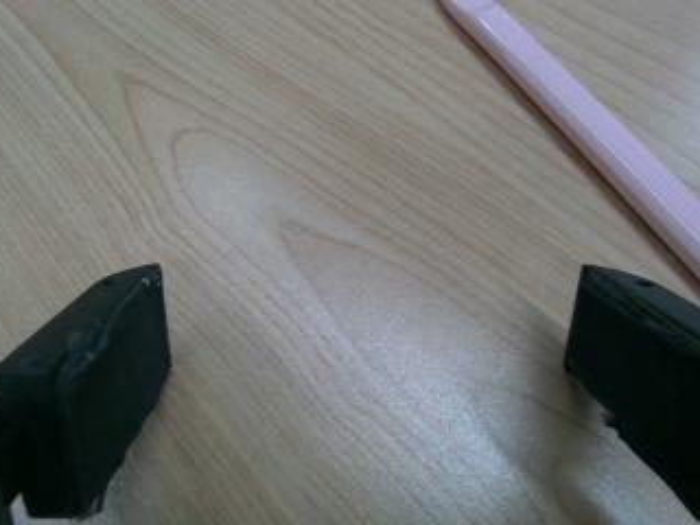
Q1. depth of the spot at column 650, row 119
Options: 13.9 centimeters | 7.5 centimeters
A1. 13.9 centimeters

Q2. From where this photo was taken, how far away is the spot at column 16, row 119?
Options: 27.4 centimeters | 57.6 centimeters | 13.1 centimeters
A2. 13.1 centimeters

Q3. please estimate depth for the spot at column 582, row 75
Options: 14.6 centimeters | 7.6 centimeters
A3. 14.6 centimeters

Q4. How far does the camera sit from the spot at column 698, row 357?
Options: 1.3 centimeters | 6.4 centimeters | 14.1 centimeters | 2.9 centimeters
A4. 6.4 centimeters

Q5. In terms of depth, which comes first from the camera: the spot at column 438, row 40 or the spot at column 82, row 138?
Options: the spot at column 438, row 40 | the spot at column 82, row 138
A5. the spot at column 82, row 138

